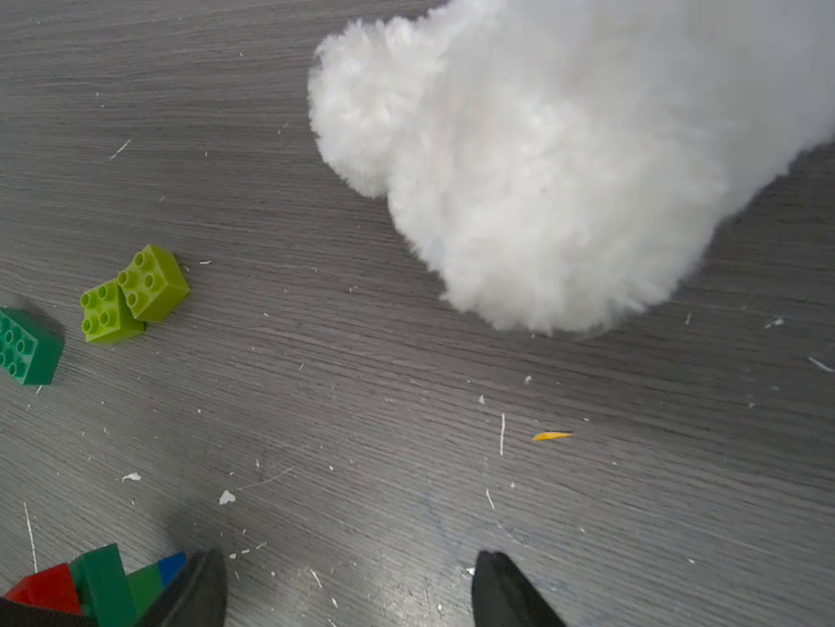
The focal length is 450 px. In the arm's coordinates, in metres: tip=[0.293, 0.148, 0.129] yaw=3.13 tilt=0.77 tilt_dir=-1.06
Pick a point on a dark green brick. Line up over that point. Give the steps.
Dark green brick: at (19, 346)
Where the gripper would land: (476, 487)
Gap right in the picture ≈ -0.310 m
Gap up in the picture ≈ 0.068 m
Picture right, in the arm's axes = (cos(yaw), sin(yaw)) = (cos(3.13), sin(3.13)) = (-1.000, 0.012)
Picture up, in the arm's axes = (-sin(yaw), cos(yaw)) = (-0.012, -1.000)
Move = gap right × picture right + gap up × picture up = -0.310 × (-1.000, 0.012) + 0.068 × (-0.012, -1.000) = (0.309, -0.072) m
Goal = tip + move = (0.293, 0.148) + (0.309, -0.072) = (0.602, 0.076) m
Distance to move = √(0.309² + (-0.072)²) = 0.317 m
Lined up before moving (within 0.02 m)? 0.317 ≥ 0.02, so no
